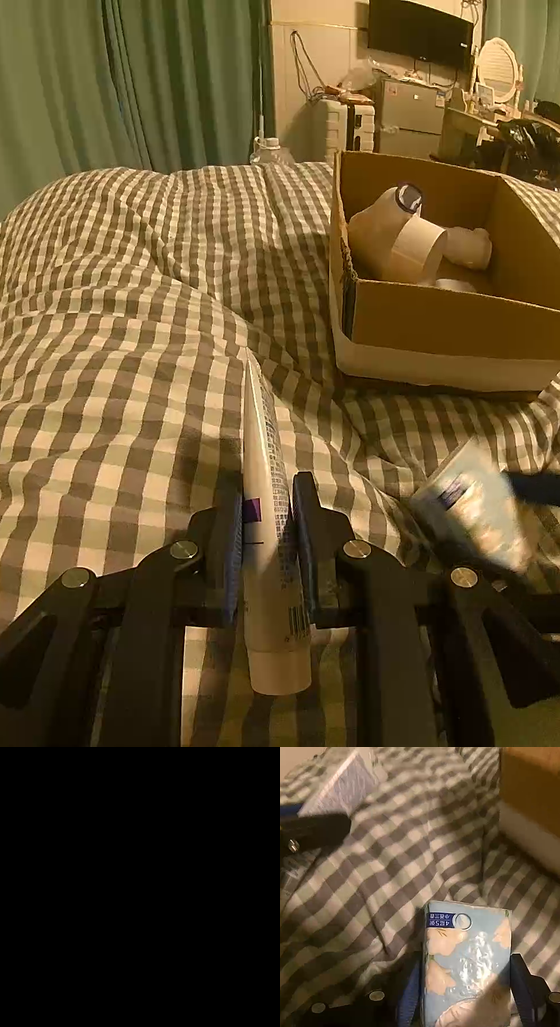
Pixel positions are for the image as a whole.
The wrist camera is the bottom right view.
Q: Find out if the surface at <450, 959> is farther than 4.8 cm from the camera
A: Yes
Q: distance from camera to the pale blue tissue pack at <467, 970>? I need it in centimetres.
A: 9.7 cm
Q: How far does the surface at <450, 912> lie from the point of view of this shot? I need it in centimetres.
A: 10.8 cm
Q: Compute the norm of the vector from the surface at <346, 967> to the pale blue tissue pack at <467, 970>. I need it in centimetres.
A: 6.9 cm
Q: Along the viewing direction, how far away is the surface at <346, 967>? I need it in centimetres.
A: 10.9 cm
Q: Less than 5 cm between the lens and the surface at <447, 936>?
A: No
